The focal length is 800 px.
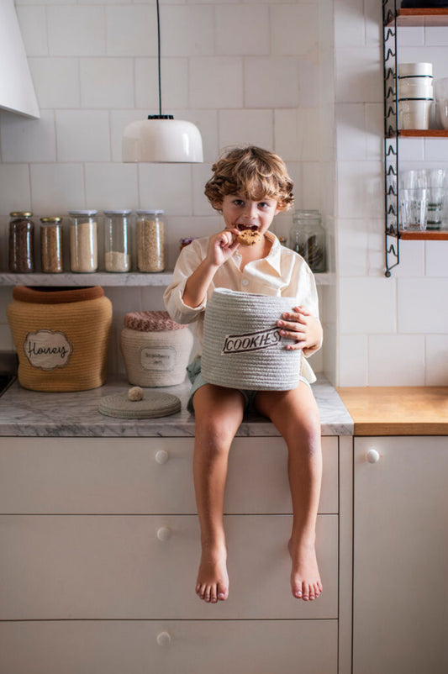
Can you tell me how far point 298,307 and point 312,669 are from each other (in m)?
0.98

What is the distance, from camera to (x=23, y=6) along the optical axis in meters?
2.42

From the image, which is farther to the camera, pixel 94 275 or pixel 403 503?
pixel 94 275

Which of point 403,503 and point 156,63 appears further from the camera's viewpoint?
point 156,63

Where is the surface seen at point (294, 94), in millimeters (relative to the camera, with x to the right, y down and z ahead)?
(217, -747, 2457)

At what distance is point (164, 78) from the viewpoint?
8.05ft

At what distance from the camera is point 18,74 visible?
7.57ft

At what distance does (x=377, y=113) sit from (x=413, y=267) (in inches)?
17.8

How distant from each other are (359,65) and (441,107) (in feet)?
0.88

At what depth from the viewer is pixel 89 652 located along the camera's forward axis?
6.95 feet

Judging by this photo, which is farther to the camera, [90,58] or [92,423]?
[90,58]

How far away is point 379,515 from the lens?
2.05 m

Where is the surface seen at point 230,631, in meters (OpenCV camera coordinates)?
(0.02, 0.77, 2.09)

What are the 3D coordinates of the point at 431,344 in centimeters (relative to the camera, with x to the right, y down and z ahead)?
(61, 2, 236)

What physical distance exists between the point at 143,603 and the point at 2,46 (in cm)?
156

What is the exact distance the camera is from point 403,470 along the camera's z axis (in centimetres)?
204

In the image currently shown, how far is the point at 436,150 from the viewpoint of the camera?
91.4 inches

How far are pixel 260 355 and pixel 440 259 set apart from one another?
0.79 metres

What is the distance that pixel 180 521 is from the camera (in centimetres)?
205

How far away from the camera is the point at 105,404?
2.12m

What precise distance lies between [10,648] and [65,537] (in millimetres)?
348
